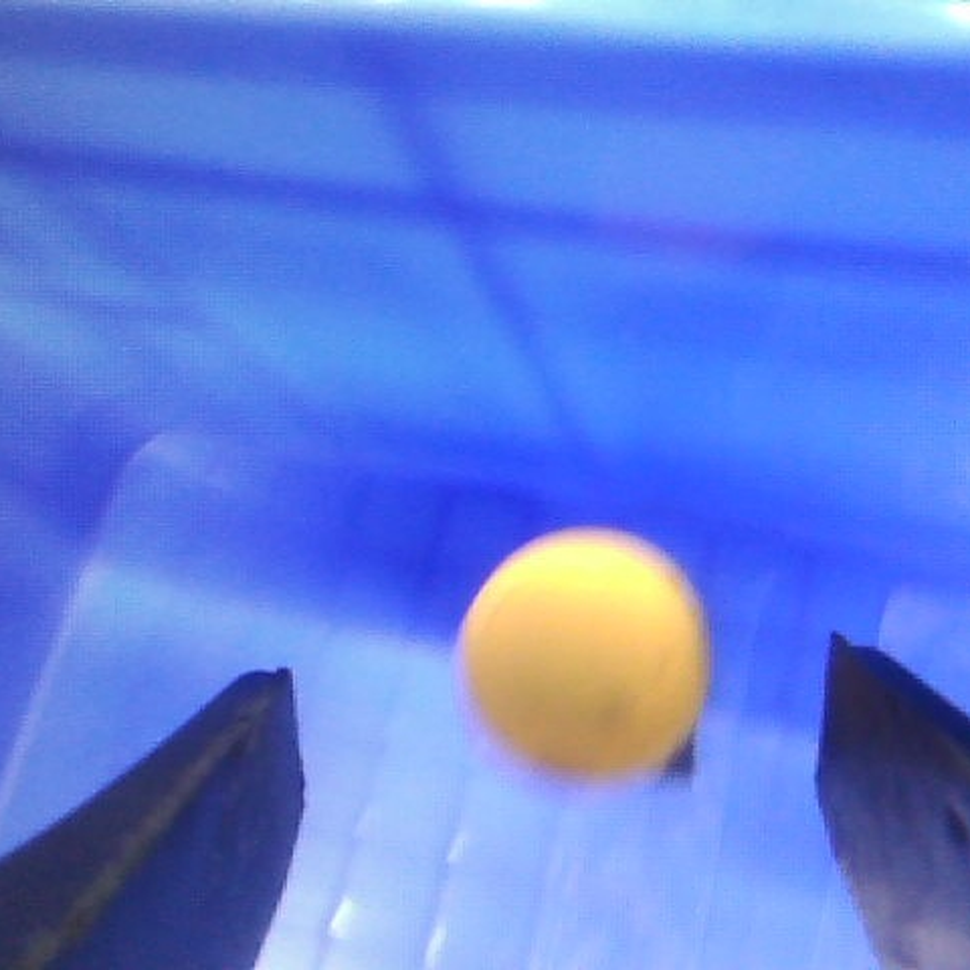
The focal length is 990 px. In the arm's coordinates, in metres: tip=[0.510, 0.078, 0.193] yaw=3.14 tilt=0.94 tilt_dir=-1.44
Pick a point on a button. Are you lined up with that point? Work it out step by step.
Button: at (587, 651)
Going straight down, the gripper lands at: (587, 777)
Offset right in the image: about 0.001 m
Offset up in the image: about 0.016 m
Image right, in the arm's axes = (cos(yaw), sin(yaw)) = (cos(3.14), sin(3.14)) = (-1.000, 0.002)
Image up, in the arm's axes = (-sin(yaw), cos(yaw)) = (-0.002, -1.000)
Move = offset right * image right + offset up * image up = 0.001 * (-1.000, 0.002) + 0.016 * (-0.002, -1.000) = (-0.001, -0.016) m
Target = tip + move = (0.510, 0.078) + (-0.001, -0.016) = (0.509, 0.062) m
Distance to move = sqrt((-0.001)^2 + (-0.016)^2) = 0.016 m
Lined up (within 0.02 m)? 0.016 < 0.02, so yes
